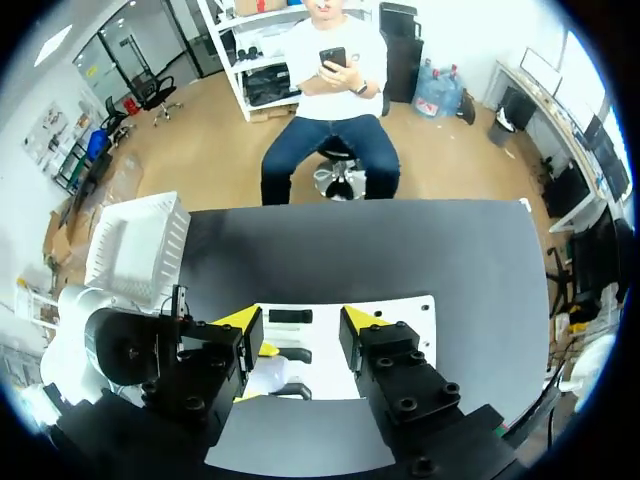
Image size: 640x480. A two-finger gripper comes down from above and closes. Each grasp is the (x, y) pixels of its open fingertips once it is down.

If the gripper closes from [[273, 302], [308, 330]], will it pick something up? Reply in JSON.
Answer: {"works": false, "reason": "slips"}

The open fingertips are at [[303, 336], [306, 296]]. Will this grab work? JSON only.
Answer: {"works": true}

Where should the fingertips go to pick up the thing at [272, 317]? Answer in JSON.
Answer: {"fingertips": [[292, 304], [292, 328]]}

